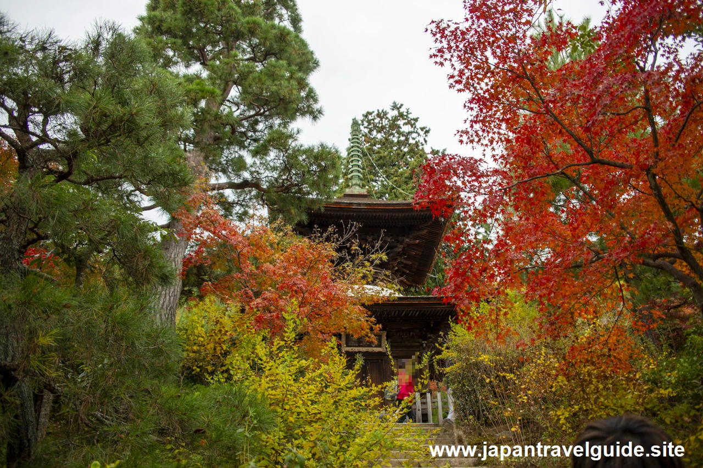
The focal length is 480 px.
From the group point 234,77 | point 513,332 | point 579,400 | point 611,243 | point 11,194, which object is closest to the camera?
point 11,194

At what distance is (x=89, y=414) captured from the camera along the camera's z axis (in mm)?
2814

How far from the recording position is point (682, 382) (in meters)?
5.18

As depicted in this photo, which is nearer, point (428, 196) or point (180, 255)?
point (428, 196)

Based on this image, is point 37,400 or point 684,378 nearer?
point 37,400

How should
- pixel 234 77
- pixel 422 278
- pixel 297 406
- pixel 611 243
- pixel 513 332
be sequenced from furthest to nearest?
pixel 422 278
pixel 234 77
pixel 513 332
pixel 611 243
pixel 297 406

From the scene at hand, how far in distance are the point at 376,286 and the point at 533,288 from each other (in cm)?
602

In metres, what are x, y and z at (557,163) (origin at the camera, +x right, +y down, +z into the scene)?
(2.15, -0.74, 4.98)

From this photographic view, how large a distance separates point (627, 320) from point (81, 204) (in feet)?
26.2

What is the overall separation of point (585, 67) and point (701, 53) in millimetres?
1021

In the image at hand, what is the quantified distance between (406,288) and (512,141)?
8329 millimetres

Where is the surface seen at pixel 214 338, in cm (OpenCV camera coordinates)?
(-197, 151, 686)

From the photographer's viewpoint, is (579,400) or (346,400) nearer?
(346,400)

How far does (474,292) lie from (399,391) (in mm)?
5185

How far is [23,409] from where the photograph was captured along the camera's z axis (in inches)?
104

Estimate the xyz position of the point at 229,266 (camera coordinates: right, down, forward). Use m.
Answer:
(-2.32, 0.63, 9.11)

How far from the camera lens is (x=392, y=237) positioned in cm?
1187

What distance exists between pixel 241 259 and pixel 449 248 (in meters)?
15.3

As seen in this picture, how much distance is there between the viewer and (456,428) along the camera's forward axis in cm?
795

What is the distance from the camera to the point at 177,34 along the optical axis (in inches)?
418

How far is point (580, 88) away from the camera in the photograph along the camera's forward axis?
3.96 metres

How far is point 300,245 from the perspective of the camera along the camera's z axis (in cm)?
797

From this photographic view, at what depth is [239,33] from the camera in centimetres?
1099
